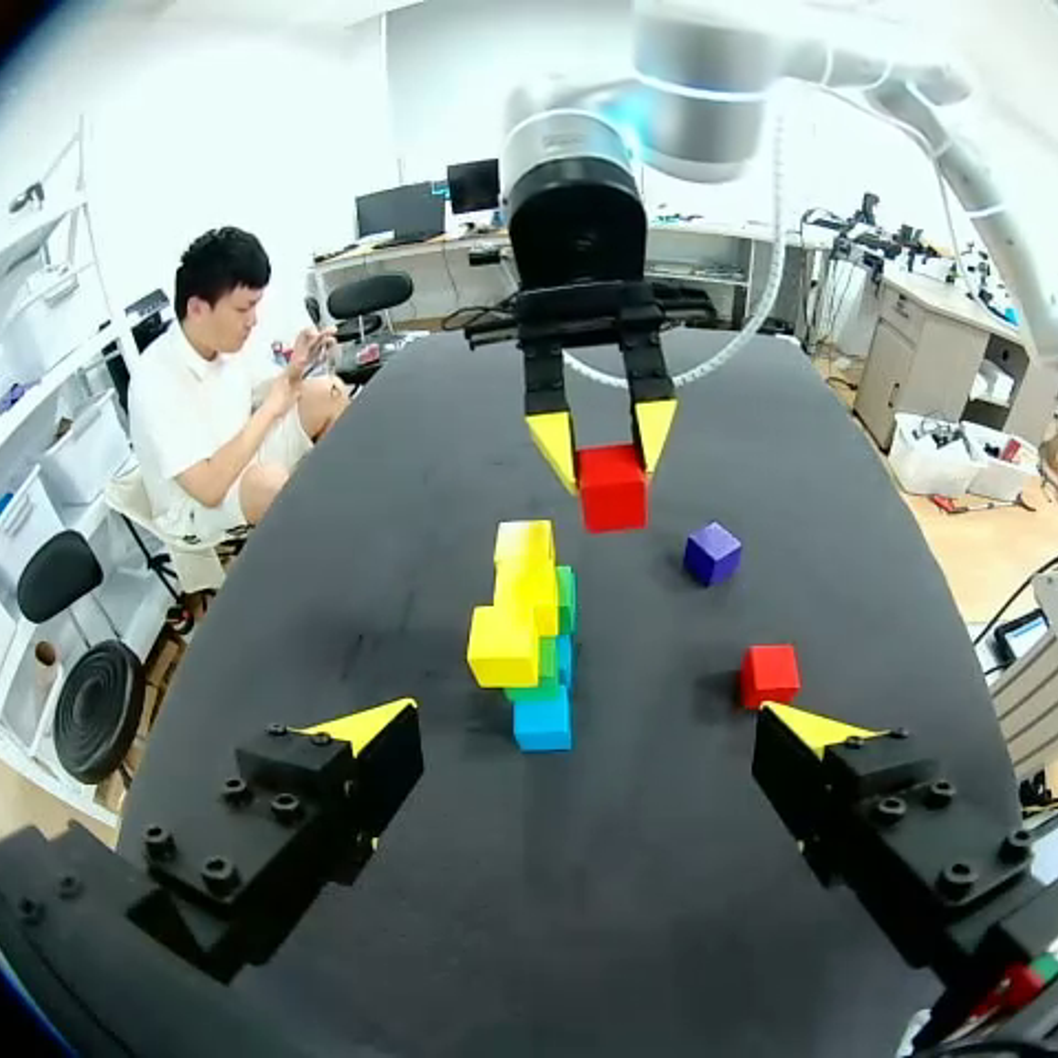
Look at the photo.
Judging by the image, how wide do you think the purple cube at pixel (x=713, y=554) is? I need it in cm. Number only.
=> 4.4
Which of the two, the purple cube at pixel (x=713, y=554) or the loose red cube at pixel (x=768, y=673), is further from the camera?
=> purple cube
